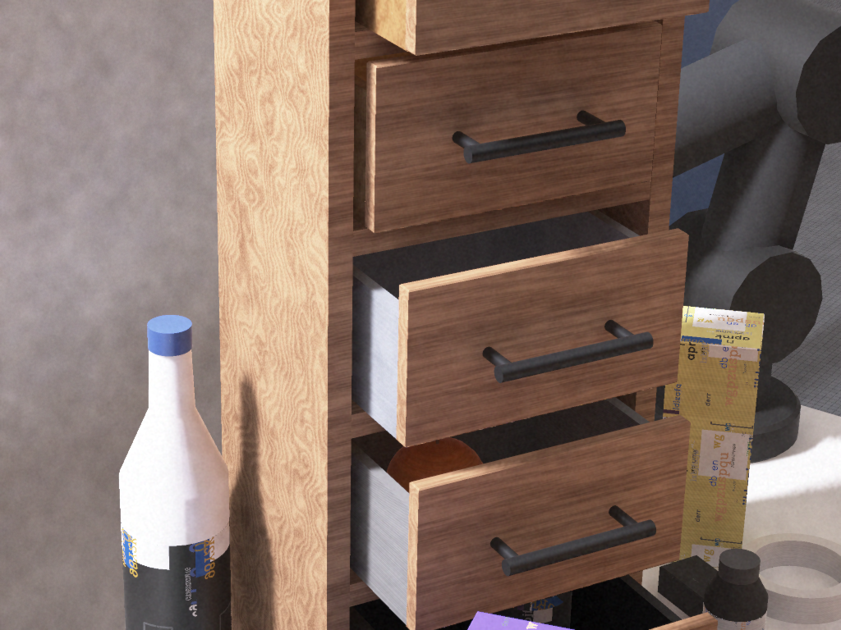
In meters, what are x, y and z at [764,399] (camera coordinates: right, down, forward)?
(0.311, 0.076, 1.934)

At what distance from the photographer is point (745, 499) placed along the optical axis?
1.721 meters

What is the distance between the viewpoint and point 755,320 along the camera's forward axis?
1714 millimetres

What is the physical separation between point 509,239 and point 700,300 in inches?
14.82

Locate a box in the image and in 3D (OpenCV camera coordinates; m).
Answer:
(716, 424), at (0.235, 0.087, 1.698)

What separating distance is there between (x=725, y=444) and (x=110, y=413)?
584 mm

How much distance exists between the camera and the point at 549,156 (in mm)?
1370

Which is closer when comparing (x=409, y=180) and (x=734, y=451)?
(x=409, y=180)

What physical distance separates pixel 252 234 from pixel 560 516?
278 millimetres

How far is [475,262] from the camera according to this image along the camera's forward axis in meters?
1.535

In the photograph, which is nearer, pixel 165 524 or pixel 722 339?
pixel 165 524

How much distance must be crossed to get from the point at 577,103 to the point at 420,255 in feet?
0.651

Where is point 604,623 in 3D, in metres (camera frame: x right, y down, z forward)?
(0.134, 0.226, 1.564)

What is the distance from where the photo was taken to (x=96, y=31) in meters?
1.807

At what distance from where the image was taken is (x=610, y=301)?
1.381 meters

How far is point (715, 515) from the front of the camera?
5.680ft

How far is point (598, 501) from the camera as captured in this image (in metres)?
1.417

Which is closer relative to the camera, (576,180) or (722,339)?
(576,180)
